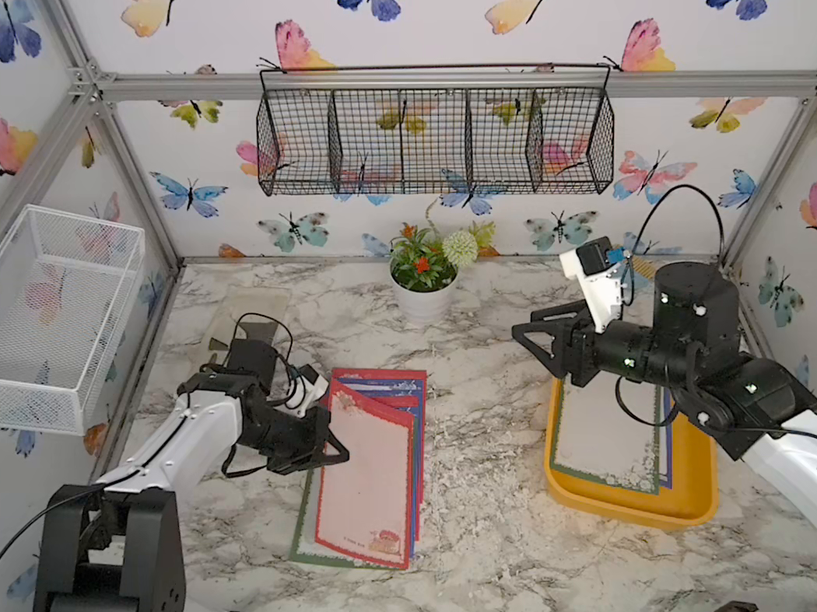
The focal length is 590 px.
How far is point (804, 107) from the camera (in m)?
0.978
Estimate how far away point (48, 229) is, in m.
0.776
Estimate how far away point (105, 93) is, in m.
0.955
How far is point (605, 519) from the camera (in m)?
0.886
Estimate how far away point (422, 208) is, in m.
1.053
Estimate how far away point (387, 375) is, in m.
1.052
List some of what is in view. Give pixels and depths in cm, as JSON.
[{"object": "potted flower plant", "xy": [425, 264], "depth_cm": 101.6}]
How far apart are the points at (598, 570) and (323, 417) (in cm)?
45.5
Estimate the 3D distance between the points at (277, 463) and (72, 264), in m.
0.401
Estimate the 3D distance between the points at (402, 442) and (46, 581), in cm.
58.3
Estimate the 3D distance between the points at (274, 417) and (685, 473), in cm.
64.0
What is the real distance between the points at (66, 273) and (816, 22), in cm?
122.8
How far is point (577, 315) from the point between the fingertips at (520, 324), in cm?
8.4
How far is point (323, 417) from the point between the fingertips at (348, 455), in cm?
10.1
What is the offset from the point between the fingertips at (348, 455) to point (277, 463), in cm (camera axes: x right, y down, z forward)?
-8.8, -0.3, -6.1
